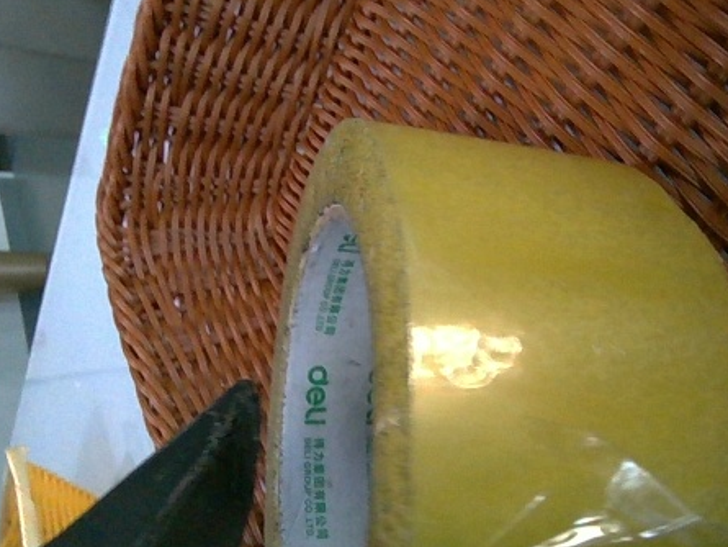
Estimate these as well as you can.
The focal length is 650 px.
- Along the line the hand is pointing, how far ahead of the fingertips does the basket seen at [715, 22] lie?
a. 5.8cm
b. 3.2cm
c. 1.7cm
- a. 5.8cm
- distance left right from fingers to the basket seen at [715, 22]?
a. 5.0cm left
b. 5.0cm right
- b. 5.0cm right
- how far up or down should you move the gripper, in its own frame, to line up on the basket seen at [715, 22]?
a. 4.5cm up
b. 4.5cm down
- a. 4.5cm up
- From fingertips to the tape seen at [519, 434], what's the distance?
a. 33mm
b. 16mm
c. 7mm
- a. 33mm
